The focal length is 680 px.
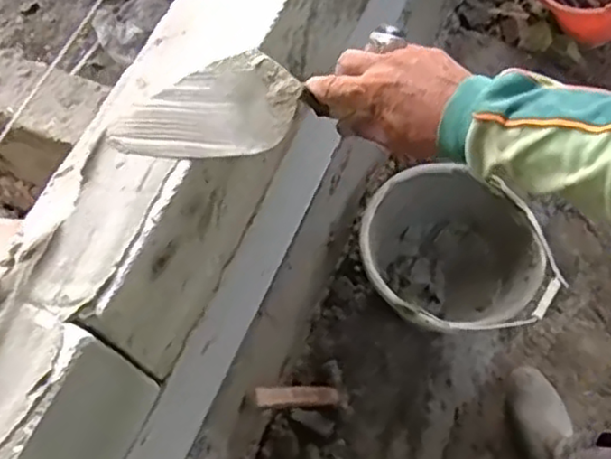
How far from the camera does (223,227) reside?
2.193 ft

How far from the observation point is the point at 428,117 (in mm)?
510

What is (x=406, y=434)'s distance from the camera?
1.192 metres

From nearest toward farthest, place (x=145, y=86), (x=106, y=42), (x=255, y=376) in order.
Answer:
(x=145, y=86) < (x=255, y=376) < (x=106, y=42)

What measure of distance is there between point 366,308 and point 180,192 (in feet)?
2.488

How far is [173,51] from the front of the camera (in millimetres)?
598

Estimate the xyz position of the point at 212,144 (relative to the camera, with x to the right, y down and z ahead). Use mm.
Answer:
(-74, -68, 542)

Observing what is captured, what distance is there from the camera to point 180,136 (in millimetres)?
550

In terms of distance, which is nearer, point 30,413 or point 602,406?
point 30,413

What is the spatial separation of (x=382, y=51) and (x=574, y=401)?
0.977 m

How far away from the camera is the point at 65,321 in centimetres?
50.0

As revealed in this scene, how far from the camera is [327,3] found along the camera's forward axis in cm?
71.5

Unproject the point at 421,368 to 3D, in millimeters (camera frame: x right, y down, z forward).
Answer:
(210, 252, 1231)

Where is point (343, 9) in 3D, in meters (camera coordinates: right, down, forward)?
(0.043, -0.250, 0.770)

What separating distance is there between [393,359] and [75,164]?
820 mm

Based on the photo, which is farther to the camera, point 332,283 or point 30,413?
point 332,283

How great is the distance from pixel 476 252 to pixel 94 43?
96.5 centimetres

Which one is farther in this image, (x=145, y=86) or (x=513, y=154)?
(x=145, y=86)

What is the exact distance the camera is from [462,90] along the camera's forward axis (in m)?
0.503

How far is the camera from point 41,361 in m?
0.498

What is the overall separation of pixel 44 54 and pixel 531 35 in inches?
42.53

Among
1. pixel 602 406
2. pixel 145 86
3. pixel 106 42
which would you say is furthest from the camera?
pixel 106 42

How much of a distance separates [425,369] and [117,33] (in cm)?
99.3
